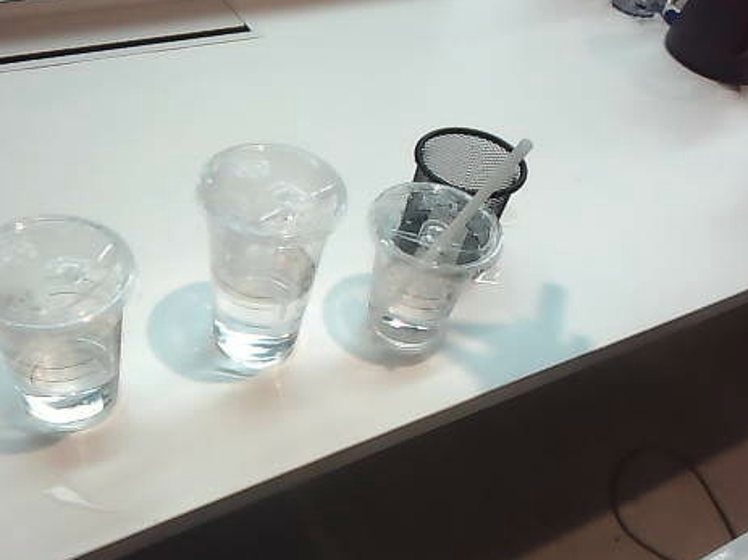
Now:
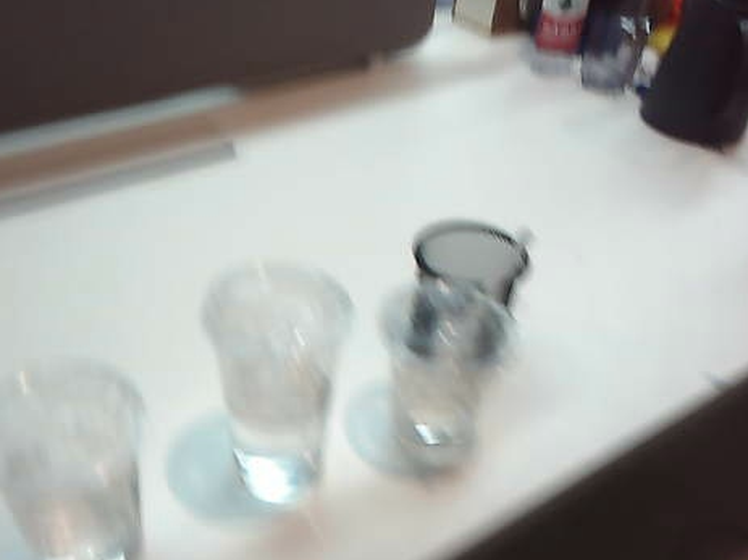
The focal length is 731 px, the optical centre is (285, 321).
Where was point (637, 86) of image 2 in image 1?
[667, 12]
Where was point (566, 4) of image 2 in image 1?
out of view
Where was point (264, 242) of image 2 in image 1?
[268, 125]
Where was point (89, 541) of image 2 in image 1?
[71, 380]
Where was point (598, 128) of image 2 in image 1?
[620, 51]
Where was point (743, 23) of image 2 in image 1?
out of view
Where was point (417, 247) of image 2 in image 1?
[418, 147]
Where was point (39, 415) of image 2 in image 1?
[32, 256]
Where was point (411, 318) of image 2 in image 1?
[401, 216]
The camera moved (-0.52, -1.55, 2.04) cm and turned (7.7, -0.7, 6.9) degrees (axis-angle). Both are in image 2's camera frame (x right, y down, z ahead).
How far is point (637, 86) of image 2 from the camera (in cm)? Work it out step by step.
In image 1: (667, 12)
Lens distortion: small
With the camera's turn undone = (667, 12) rotated by (-7.7, 0.7, -6.9) degrees = (627, 79)
Parallax in x = 627 - 637 = -10 px
Pixels from centre = 627 - 285 = 342 px
Depth = (focal length × move right - pixels from centre × move ahead) / parallax = (731 × (-0.52) - 342 × 2.04) / (-10) = (-380.12 - 697.68) / (-10) = -1077.8 / (-10) = 107.8 cm
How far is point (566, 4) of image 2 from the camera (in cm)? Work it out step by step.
In image 1: out of view, so can't triangulate
Depth ≈ 108.0 cm
